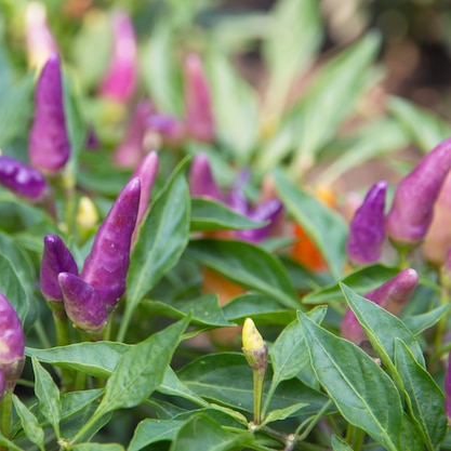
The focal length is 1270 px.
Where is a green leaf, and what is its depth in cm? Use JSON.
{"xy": [157, 241], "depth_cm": 32.7}
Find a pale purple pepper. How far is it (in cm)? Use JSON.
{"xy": [114, 247], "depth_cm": 30.0}
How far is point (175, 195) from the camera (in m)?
0.329
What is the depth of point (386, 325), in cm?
29.4
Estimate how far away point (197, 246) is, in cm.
35.7
